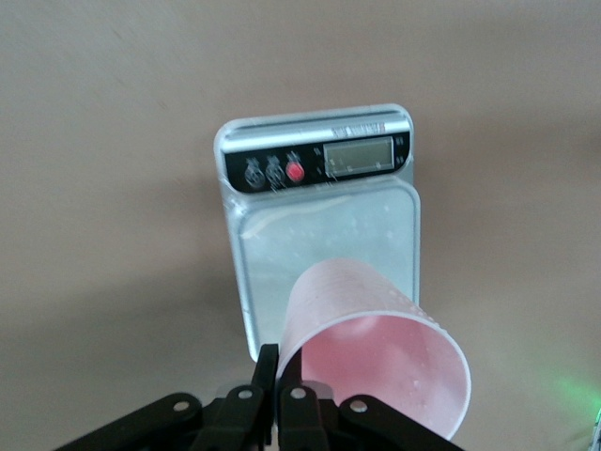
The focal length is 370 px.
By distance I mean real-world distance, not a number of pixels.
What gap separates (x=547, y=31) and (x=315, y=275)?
0.291 m

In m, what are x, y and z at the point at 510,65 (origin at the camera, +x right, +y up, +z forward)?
(0.173, 0.137, 0.302)

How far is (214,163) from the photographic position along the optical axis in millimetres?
267

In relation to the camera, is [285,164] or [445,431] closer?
[445,431]

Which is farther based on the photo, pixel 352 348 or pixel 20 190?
pixel 20 190

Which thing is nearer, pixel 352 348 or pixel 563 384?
pixel 352 348

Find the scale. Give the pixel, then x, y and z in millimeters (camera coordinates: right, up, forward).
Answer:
(319, 164), at (12, 47, 264)

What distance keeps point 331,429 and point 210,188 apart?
203 millimetres

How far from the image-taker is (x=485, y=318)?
38.8 cm

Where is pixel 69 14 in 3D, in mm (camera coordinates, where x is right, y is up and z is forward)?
(-141, 130, 218)

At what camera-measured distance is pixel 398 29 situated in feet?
0.884

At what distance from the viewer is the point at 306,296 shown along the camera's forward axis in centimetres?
18.1

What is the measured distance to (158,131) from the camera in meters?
0.250

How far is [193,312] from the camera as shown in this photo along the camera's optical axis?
0.300 metres

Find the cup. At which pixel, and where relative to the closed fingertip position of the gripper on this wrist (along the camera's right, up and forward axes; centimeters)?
(375, 366), offset (4.9, -1.3, 3.4)

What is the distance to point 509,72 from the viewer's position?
0.995 feet

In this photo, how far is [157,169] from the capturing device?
10.15 inches

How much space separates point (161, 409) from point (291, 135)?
191mm

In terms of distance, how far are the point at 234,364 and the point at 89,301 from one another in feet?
0.429
